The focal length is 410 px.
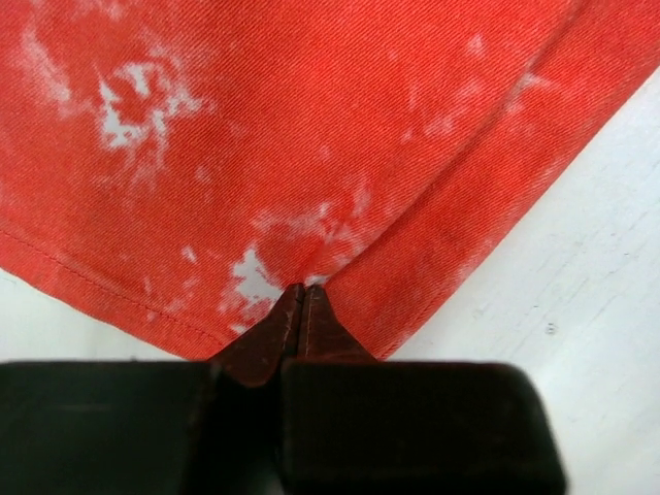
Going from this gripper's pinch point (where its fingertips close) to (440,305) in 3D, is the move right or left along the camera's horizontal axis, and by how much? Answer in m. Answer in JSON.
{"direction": "right", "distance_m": 0.047}

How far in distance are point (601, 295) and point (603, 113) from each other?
0.222 feet

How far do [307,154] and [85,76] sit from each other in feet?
0.233

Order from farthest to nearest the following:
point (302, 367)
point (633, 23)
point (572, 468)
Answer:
1. point (572, 468)
2. point (633, 23)
3. point (302, 367)

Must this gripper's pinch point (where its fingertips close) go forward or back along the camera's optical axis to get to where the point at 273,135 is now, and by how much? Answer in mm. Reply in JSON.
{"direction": "back", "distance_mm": 25}

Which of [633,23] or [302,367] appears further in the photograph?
[633,23]

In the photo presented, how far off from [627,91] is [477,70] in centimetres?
4.3

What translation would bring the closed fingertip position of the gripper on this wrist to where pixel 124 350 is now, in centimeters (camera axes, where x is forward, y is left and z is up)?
(2.6, 8.1, -2.6)

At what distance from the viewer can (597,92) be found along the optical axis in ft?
0.371

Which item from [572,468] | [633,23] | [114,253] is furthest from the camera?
[572,468]

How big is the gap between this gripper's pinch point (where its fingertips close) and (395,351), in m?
0.039

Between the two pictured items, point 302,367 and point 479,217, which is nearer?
point 302,367

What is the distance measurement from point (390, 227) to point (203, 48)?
0.077 meters

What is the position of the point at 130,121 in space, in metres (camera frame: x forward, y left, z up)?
(0.123, 0.059, 0.040)

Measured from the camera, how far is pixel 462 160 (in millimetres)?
125

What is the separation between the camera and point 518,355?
161mm

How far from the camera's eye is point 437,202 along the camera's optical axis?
13.1cm

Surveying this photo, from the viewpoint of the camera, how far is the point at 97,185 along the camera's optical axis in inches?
5.22

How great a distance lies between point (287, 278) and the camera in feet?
0.471

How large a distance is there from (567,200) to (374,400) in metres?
0.131

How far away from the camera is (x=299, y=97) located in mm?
120

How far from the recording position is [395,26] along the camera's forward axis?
10.9 cm

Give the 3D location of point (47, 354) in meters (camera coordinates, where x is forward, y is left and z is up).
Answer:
(0.181, 0.124, -0.047)

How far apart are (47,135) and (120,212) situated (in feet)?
0.105

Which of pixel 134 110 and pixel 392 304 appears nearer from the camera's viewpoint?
pixel 134 110

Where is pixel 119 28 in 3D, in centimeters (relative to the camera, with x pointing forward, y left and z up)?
(11.3, 5.7, 6.3)

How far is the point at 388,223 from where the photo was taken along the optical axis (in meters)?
0.132
